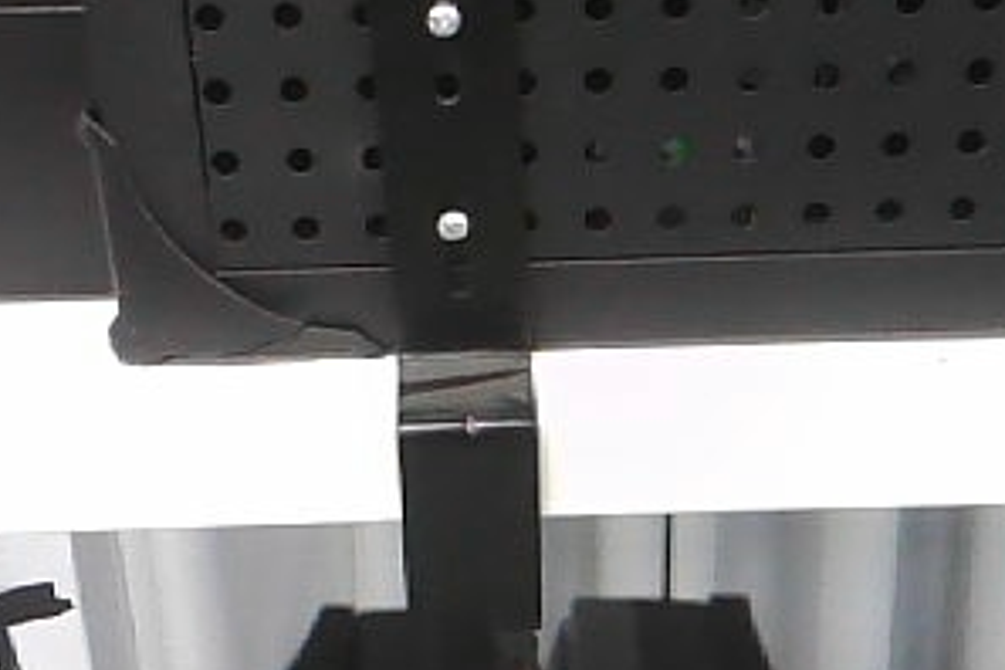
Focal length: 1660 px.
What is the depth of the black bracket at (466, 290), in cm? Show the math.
Actual size ≈ 2.8 cm
Endpoints: (398, 294), (527, 287)
Size in the image = √((527 - 398)² + (294 - 287)²) = 129 px
Distance from the camera = focal length · actual size / size in the image = 1660 · 2.8 / 129 = 36.0 cm
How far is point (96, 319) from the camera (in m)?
0.399
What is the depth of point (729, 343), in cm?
37.7
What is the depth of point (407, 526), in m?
0.356
